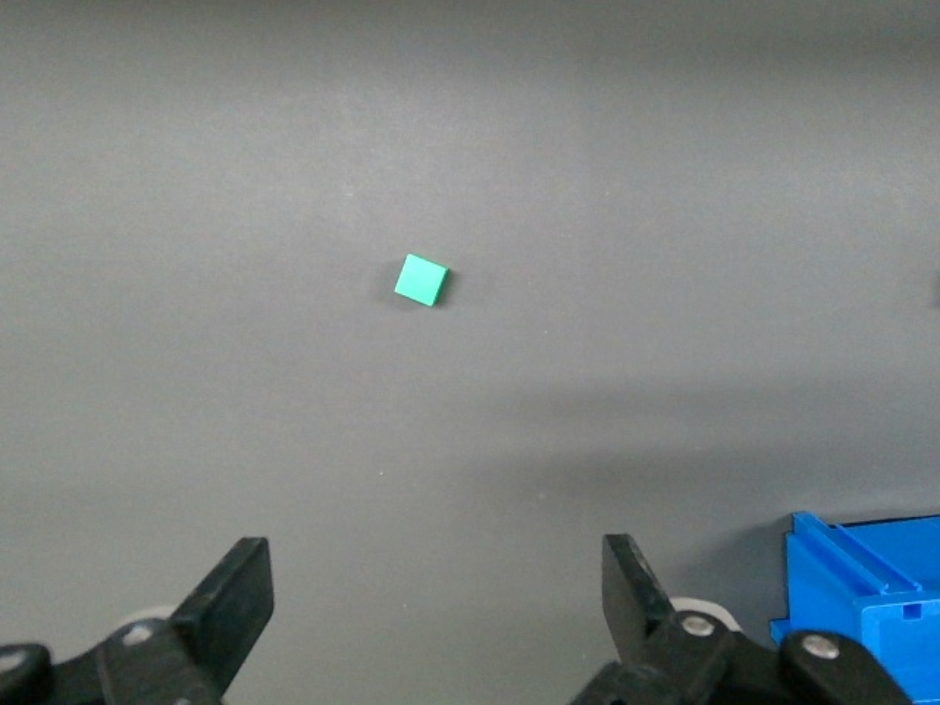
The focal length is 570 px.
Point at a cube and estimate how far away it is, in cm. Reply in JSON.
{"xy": [422, 275], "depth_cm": 50.1}
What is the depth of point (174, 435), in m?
0.558
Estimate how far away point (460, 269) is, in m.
0.526
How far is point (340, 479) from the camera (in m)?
0.561
